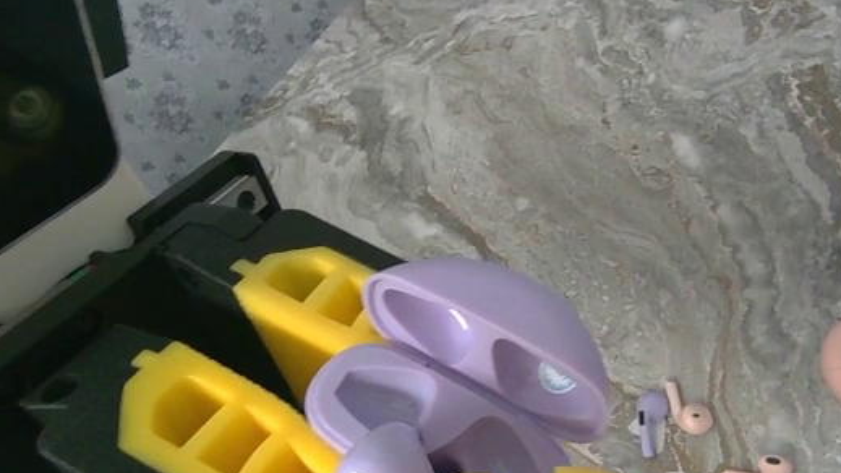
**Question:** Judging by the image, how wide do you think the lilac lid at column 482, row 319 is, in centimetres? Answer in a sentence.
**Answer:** The real-world width of the lilac lid at column 482, row 319 is close to 2.0 centimetres.

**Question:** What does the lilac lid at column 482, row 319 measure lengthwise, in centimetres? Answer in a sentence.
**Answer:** The estimated length of the lilac lid at column 482, row 319 is 4.1 centimetres.

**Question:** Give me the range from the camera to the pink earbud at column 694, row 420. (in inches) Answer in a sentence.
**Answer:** The pink earbud at column 694, row 420 is at a depth of 12.4 inches.

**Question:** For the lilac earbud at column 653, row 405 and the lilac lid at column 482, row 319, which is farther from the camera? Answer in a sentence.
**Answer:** Of the lilac earbud at column 653, row 405 and the lilac lid at column 482, row 319, the one sitting further away is the lilac earbud.

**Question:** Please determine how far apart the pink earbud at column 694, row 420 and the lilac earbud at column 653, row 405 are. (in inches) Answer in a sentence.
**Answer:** The Euclidean distance from the pink earbud at column 694, row 420 to the lilac earbud at column 653, row 405 measures 0.9 inches.

